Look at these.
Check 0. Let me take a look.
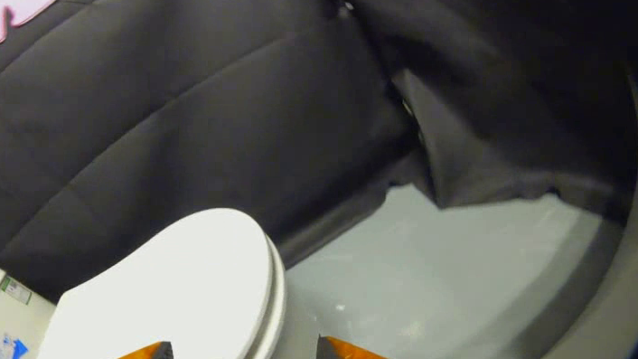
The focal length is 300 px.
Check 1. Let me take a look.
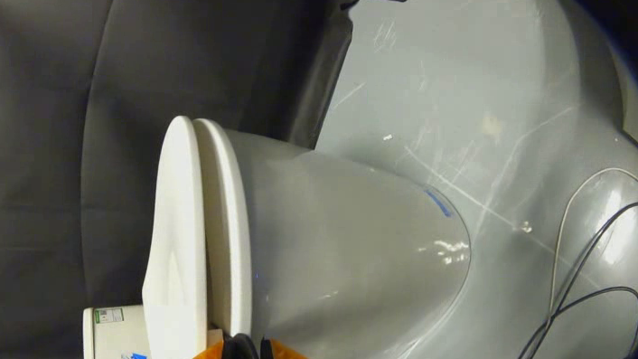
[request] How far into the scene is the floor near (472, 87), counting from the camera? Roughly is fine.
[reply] Around 418 mm
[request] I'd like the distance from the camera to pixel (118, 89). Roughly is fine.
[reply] Around 503 mm
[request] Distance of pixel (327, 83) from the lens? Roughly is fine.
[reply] Around 700 mm
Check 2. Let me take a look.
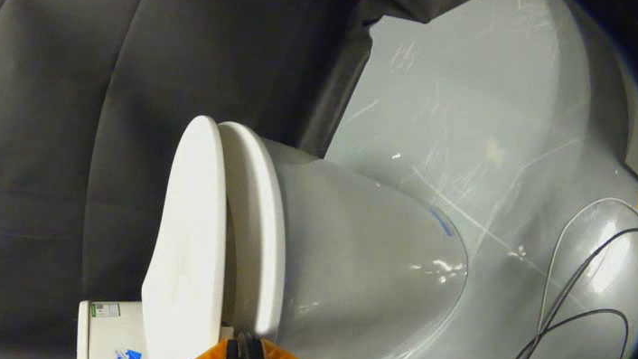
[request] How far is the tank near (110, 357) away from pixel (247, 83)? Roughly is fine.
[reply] Around 720 mm
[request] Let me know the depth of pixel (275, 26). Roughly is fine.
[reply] Around 635 mm
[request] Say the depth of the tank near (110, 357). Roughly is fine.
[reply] Around 319 mm
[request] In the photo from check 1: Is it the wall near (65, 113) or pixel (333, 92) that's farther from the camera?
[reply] Pixel (333, 92)
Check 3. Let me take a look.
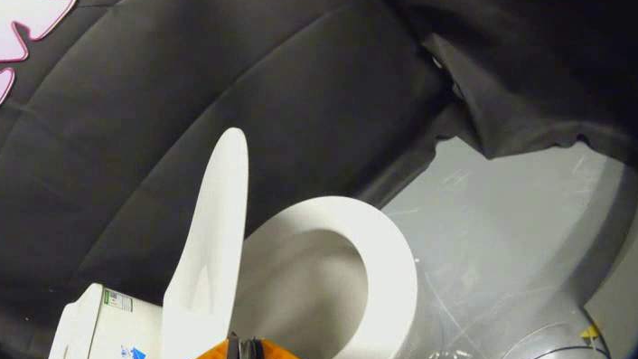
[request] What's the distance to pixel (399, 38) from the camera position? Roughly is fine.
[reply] Around 768 mm
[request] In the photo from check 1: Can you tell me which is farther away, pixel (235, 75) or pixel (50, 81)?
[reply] Pixel (235, 75)
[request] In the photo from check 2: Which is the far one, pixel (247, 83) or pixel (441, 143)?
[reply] Pixel (247, 83)
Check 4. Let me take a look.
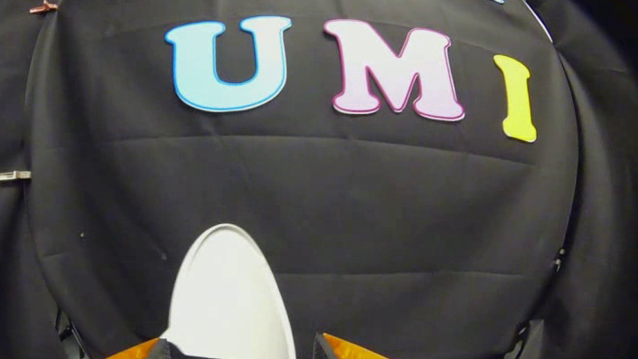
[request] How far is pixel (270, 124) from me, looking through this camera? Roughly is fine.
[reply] Around 711 mm
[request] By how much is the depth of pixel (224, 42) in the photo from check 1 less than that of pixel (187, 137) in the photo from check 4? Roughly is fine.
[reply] 91 mm
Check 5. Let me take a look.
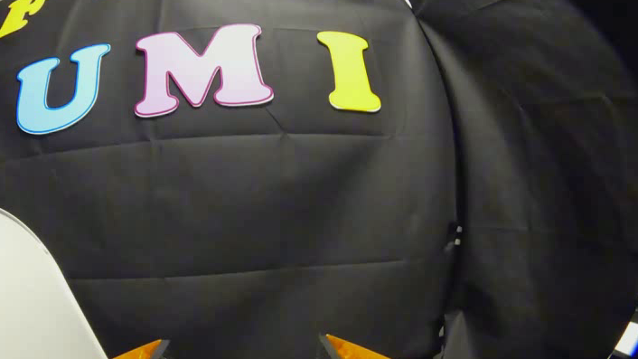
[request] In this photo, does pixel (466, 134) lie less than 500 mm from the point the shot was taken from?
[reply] Nope
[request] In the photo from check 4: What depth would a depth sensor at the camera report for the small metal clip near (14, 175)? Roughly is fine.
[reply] Around 527 mm
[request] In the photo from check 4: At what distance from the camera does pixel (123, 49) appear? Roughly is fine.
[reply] Around 651 mm
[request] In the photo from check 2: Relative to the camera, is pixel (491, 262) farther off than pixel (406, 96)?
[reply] Nope
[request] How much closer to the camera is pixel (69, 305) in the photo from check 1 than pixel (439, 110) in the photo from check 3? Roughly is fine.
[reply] 370 mm
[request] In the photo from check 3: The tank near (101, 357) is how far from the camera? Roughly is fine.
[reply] Around 281 mm
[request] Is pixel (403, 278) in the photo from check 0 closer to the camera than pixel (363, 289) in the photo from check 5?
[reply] Yep
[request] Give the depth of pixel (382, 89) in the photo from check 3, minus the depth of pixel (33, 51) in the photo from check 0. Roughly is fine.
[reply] 432 mm
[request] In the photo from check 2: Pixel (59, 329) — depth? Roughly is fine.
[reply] Around 572 mm
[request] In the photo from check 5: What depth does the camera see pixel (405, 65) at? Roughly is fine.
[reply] Around 909 mm
